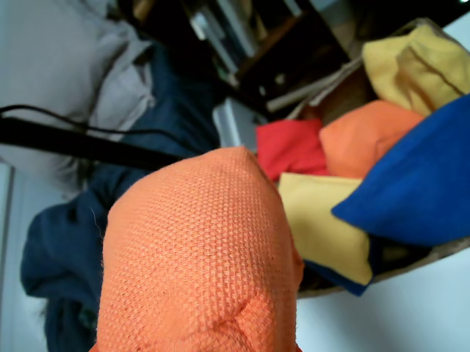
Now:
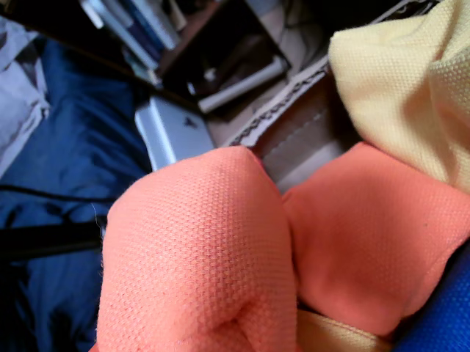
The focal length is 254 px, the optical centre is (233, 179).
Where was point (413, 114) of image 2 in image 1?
[399, 81]
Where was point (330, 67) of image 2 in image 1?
[362, 61]
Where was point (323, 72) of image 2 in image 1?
[360, 63]
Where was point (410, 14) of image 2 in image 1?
[406, 35]
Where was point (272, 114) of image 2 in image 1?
[329, 88]
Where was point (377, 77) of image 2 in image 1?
[384, 64]
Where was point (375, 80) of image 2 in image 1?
[383, 65]
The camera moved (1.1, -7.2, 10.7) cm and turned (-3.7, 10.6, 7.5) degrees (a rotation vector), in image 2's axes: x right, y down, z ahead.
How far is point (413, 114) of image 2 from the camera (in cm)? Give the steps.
In image 1: (399, 81)
Lens distortion: small
Without the rotation = (399, 81) rotated by (3.7, -10.6, -7.5) degrees = (328, 55)
Shift in x = 328 - 413 = -85 px
Pixels from centre = 328 - 233 = 95 px
Depth = (focal length * move right - pixels from centre * move ahead) / shift = (254 * 1.1 - 95 * 10.7) / (-85) = (279.4 - 1016.5) / (-85) = -737.1 / (-85) = 8.7 cm
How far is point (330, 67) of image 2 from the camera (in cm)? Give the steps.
In image 1: (362, 61)
Lens distortion: small
Without the rotation = (362, 61) rotated by (3.7, -10.6, -7.5) degrees = (294, 37)
Shift in x = 294 - 330 = -36 px
Pixels from centre = 294 - 233 = 61 px
Depth = (focal length * move right - pixels from centre * move ahead) / shift = (254 * 1.1 - 61 * 10.7) / (-36) = (279.4 - 652.7) / (-36) = -373.3 / (-36) = 10.4 cm
